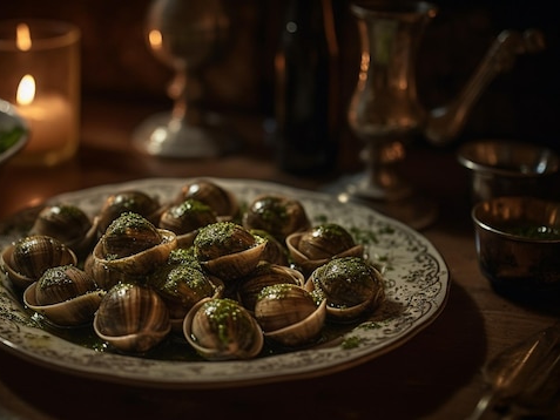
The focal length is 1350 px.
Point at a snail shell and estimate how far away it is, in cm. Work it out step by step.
Location: (127, 258)
Edges: (88, 271), (170, 231)
Apparent span = sqrt((170 - 88)^2 + (271 - 231)^2) = 91 px
Physical span: about 4.5 cm
Depth = focal length * physical span / apparent span = 1350 * 4.5 / 91 = 66.8 cm
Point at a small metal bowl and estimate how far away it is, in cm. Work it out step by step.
Location: (508, 168)
Edges: (458, 161), (555, 173)
Apparent span = sqrt((555 - 458)^2 + (173 - 161)^2) = 98 px
Physical span: about 5.7 cm
Depth = focal length * physical span / apparent span = 1350 * 5.7 / 98 = 78.5 cm
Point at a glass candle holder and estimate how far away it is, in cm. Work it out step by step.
Location: (33, 81)
Edges: (7, 20), (67, 158)
Apparent span = sqrt((67 - 7)^2 + (158 - 20)^2) = 150 px
Physical span: about 10.1 cm
Depth = focal length * physical span / apparent span = 1350 * 10.1 / 150 = 90.9 cm
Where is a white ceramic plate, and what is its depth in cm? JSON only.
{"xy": [325, 358], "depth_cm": 61.4}
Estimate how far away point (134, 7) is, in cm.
100.0
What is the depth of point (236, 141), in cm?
92.8
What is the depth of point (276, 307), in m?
0.636
